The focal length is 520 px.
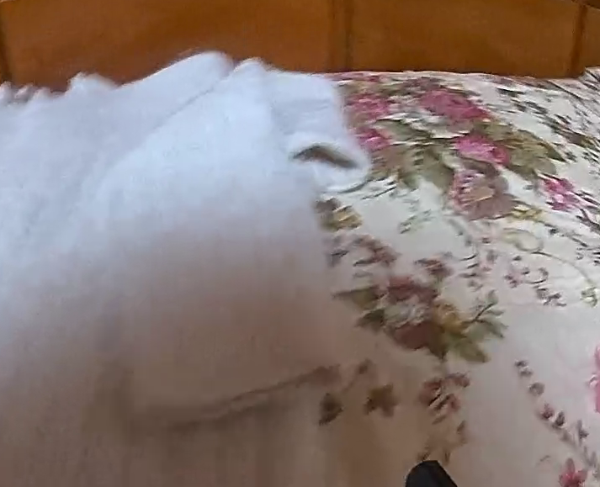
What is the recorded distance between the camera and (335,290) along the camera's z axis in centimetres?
24.6

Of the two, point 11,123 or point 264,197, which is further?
point 11,123

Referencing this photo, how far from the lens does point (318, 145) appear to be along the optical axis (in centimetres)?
31.7

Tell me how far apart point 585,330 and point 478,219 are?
0.348ft

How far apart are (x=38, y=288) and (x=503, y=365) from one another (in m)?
0.21

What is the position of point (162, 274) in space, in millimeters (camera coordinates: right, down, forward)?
(-59, 13, 216)

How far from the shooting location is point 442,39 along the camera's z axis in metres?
0.62

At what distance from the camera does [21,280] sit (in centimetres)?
21.8

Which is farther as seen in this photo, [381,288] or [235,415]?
[381,288]

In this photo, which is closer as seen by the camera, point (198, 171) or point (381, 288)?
point (381, 288)

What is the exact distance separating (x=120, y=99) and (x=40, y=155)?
11.3cm

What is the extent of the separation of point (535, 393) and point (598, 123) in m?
0.45

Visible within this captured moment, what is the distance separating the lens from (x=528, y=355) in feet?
0.72

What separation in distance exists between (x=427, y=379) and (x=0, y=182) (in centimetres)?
26.8

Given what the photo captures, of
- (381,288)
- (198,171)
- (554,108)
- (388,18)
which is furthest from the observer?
(388,18)

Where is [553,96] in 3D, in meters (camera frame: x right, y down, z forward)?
(0.307, -0.182, 0.550)

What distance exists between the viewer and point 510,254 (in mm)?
288

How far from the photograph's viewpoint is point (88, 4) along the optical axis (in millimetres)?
485

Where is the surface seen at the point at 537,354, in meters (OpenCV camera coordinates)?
(0.112, 0.046, 0.220)

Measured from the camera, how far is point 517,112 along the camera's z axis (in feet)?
1.63

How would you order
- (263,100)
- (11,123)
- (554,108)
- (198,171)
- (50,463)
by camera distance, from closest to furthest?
(50,463) → (198,171) → (263,100) → (11,123) → (554,108)

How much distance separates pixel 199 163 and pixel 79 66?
337mm

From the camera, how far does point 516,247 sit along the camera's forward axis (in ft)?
0.97
